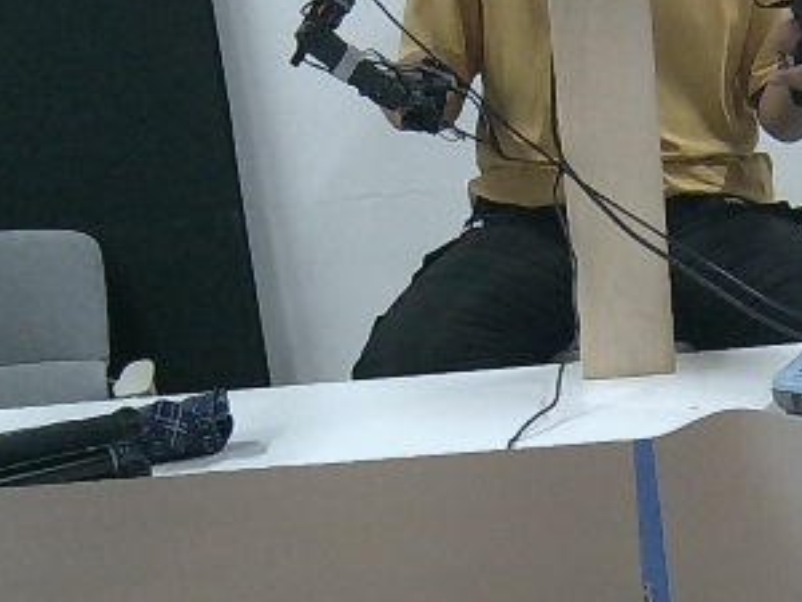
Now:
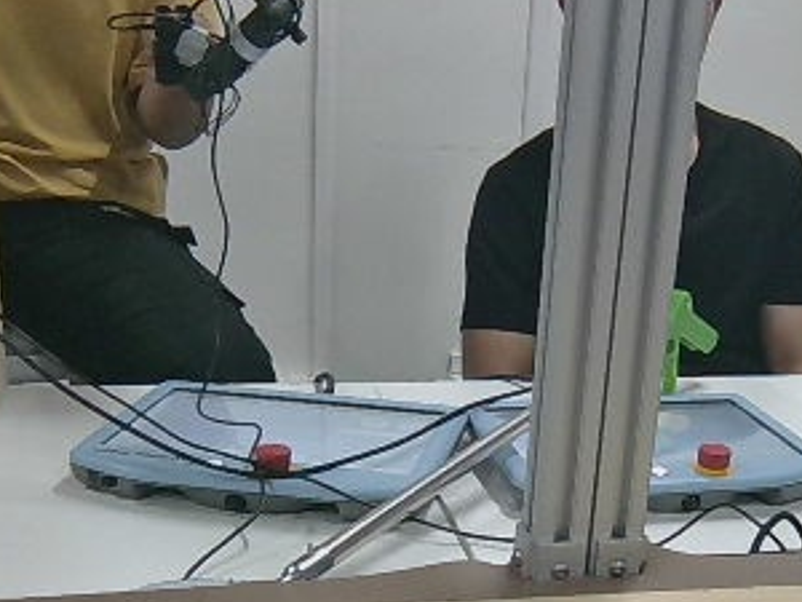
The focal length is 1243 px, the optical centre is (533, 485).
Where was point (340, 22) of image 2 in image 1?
out of view
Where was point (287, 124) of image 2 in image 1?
out of view
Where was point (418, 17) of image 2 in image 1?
out of view
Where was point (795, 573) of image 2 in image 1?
out of view
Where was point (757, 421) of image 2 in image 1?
out of view
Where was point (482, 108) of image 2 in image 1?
out of view
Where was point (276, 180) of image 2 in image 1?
out of view
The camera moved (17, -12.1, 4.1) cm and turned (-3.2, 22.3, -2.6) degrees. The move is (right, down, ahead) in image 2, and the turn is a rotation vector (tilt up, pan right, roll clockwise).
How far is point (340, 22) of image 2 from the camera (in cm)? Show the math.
In image 1: out of view, so can't triangulate
Estimated depth ≈ 234.4 cm
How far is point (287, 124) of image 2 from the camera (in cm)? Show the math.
In image 1: out of view, so can't triangulate
Estimated depth ≈ 238.1 cm
